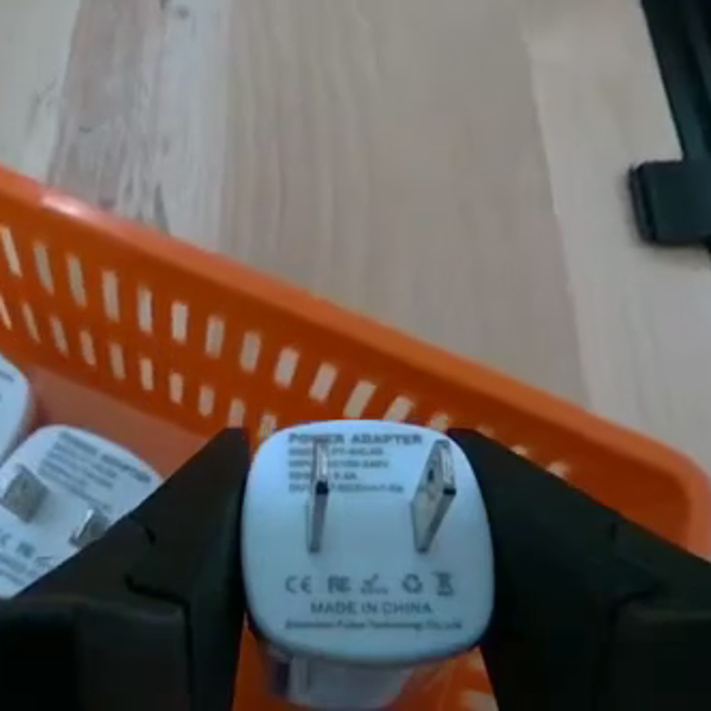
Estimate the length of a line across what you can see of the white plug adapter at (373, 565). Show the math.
True span ≈ 2.9 cm
Opposite edges: (243, 565), (493, 565)
Span in pixels = 493 − 243 = 250 px
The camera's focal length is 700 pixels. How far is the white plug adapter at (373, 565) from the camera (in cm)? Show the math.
Depth = focal length × true span ÷ span in pixels = 700 × 2.9 ÷ 250 = 8.1 cm
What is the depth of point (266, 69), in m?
0.205
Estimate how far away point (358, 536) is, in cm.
8.1
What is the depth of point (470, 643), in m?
0.076
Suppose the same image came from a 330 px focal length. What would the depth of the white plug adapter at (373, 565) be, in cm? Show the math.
Depth = focal length × true span ÷ span in pixels = 330 × 2.9 ÷ 250 = 3.8 cm
